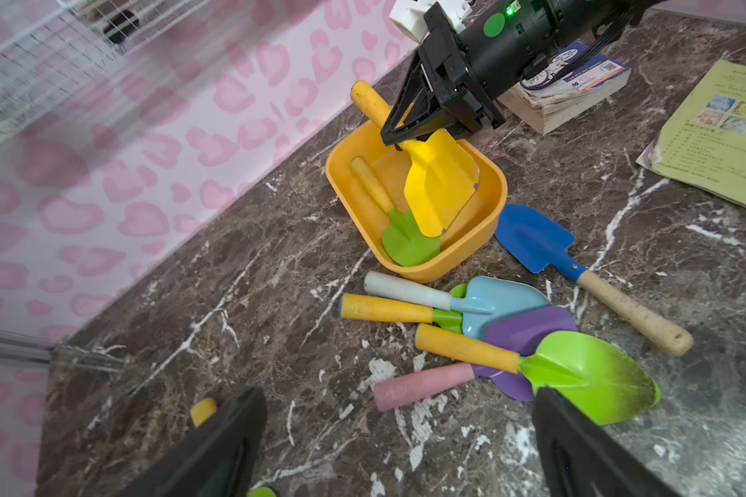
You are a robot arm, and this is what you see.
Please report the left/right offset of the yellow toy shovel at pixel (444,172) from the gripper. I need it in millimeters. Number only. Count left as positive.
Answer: -46
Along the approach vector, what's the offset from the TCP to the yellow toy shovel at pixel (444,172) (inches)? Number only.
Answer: 8.4
